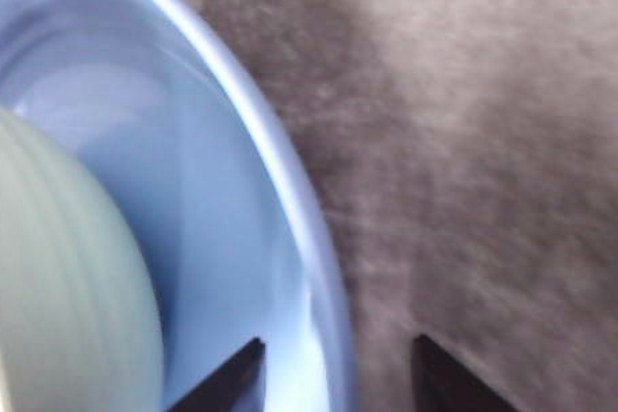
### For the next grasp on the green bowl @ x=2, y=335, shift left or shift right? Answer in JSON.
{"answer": "left"}

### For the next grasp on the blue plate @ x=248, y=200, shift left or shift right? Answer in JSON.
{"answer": "left"}

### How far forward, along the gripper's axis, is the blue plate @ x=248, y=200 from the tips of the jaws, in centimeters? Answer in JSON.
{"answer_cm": 1.9}

